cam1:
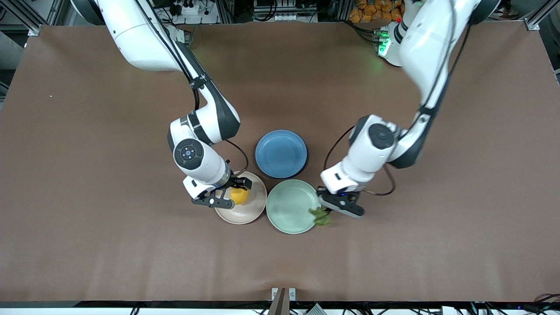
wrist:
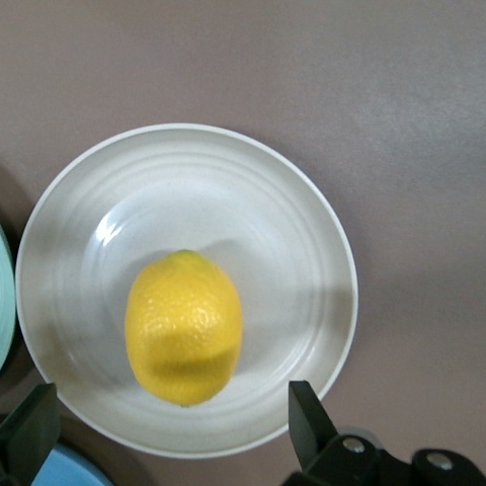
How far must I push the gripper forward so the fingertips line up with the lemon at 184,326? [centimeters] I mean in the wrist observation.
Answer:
The lemon at 184,326 is 2.3 cm ahead.
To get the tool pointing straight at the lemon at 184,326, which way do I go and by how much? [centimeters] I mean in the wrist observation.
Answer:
0.4 cm right and 1.9 cm up should do it.
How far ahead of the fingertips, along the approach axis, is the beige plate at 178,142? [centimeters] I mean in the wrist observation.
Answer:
6.6 cm or so.
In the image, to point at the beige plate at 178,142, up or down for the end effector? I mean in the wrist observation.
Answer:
Direction: up.
